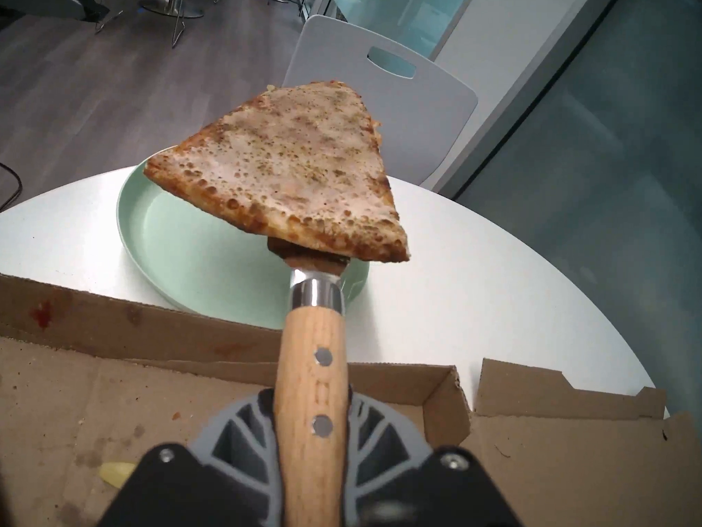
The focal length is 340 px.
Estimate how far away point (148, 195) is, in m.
0.236
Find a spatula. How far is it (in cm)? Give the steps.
Pixel: (311, 393)
Edges: (273, 401), (348, 399)
Size in pixels = sqrt((348 - 273)^2 + (401 - 399)^2) = 75 px
Actual size: about 2.1 cm
Distance from the camera = focal length * actual size / size in pixels = 340 * 2.1 / 75 = 9.5 cm
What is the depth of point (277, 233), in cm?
14.7
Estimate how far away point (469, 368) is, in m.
0.268
